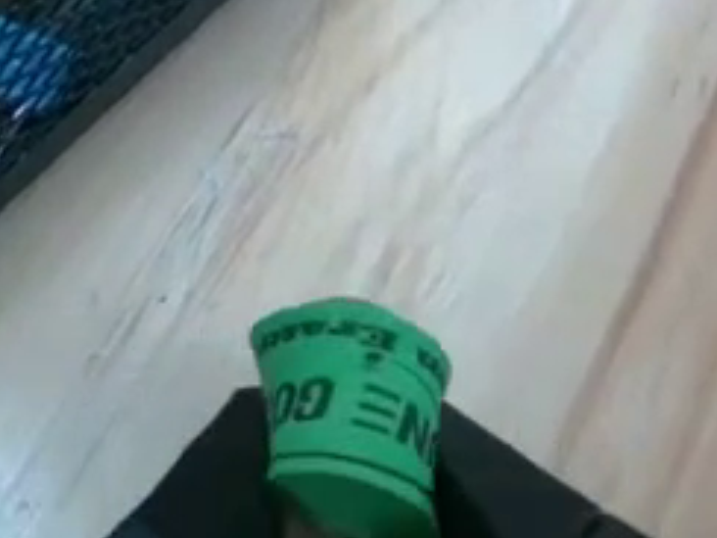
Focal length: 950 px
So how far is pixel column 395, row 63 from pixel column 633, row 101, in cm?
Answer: About 2.9 centimetres.
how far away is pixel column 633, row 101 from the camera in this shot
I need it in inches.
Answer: About 4.8 inches.
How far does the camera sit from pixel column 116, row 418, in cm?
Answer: About 10.2 centimetres.
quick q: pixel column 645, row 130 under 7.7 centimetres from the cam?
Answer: No.
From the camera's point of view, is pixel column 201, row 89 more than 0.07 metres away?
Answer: Yes.
